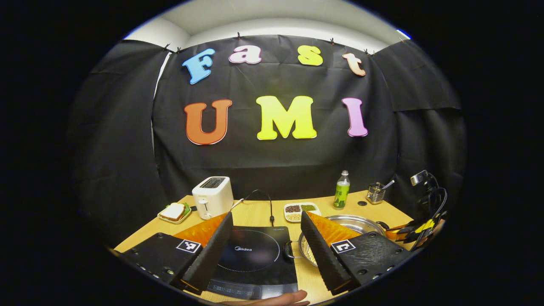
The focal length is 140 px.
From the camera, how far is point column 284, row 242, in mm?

323 millimetres

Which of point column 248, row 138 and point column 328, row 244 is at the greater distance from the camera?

point column 248, row 138

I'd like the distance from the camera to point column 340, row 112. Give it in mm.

736 millimetres

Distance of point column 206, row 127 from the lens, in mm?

743 millimetres

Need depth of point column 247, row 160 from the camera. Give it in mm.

775 millimetres

